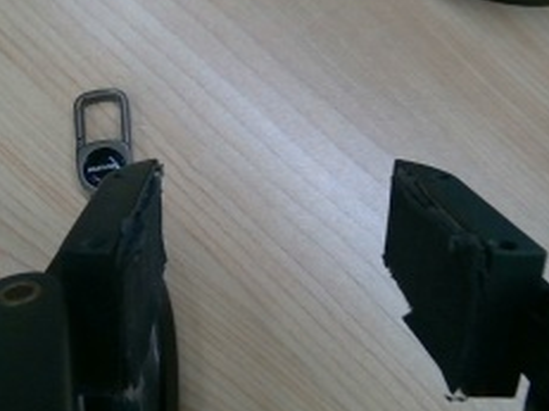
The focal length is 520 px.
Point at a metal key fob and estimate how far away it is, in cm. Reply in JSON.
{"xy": [101, 155], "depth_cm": 19.5}
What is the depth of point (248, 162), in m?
0.203
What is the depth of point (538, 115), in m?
0.210
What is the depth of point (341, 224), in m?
0.199
